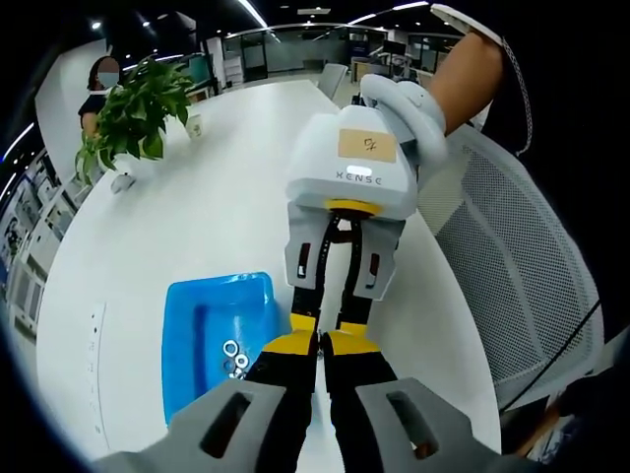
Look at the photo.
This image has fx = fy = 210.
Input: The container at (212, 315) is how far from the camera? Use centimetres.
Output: The container at (212, 315) sits about 21.1 cm away.
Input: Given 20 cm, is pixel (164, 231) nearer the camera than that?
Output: no
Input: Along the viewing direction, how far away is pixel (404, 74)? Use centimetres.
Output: Its depth is about 380.1 cm.
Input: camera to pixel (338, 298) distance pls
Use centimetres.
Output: Close to 22.9 cm.
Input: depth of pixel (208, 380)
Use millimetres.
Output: 161 mm, roughly.
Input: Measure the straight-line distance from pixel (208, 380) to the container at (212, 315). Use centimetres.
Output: ~8.0 cm
